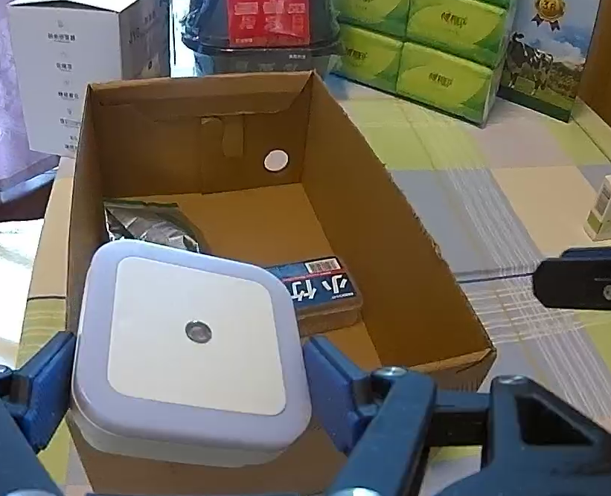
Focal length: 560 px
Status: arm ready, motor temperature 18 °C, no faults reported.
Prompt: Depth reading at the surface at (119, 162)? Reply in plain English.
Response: The scene depth at the surface at (119, 162) is 50.3 centimetres.

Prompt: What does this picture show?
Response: A gripper holds a white, rounded-square object over an open cardboard box on a checked tablecloth, with packages in the background.

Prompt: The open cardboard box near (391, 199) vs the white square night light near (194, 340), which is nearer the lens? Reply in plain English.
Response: Of the open cardboard box near (391, 199) and the white square night light near (194, 340), the one in front from the camera's view is the white square night light.

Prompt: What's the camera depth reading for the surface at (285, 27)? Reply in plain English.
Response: From where the picture was taken, the surface at (285, 27) is about 63.6 centimetres away.

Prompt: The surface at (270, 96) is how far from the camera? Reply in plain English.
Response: The surface at (270, 96) appears at a camera distance of 49.9 centimetres.

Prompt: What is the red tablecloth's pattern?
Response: It's checked, but not red; it's mainly yellow-green, grey and beige.

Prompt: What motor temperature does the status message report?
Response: 18 °C

